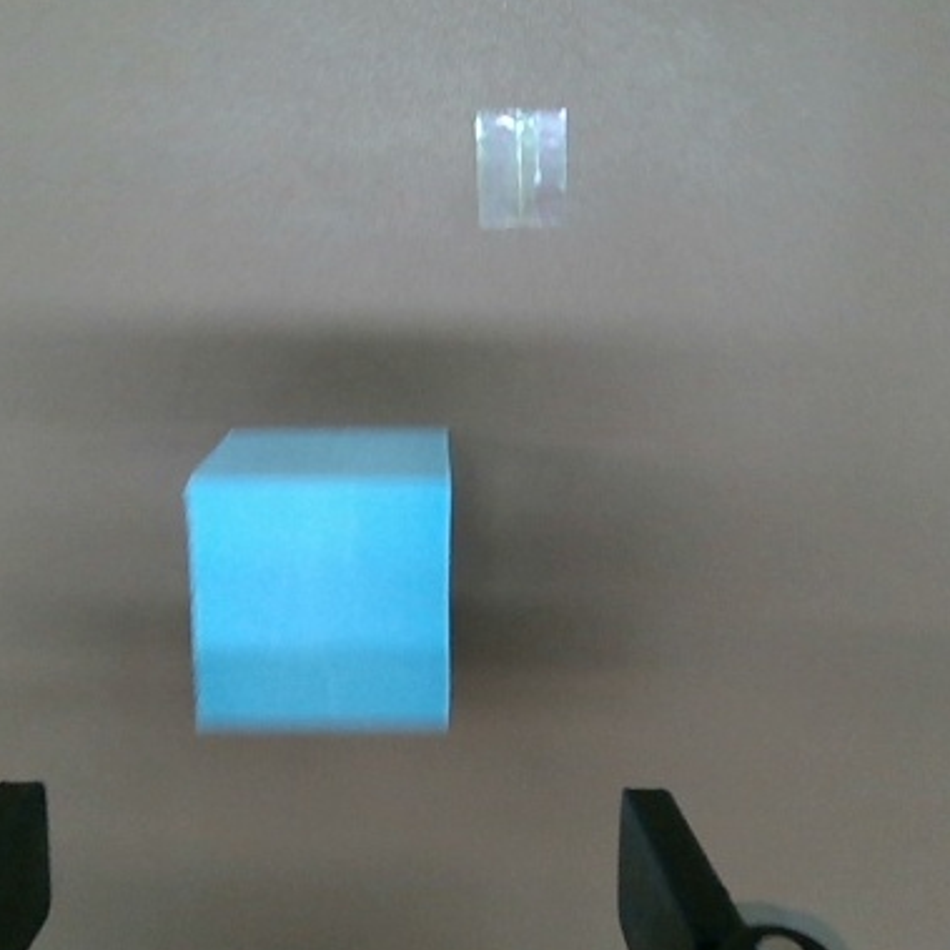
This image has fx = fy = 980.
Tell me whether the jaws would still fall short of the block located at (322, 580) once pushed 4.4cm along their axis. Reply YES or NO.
YES

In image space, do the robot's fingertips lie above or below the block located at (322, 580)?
below

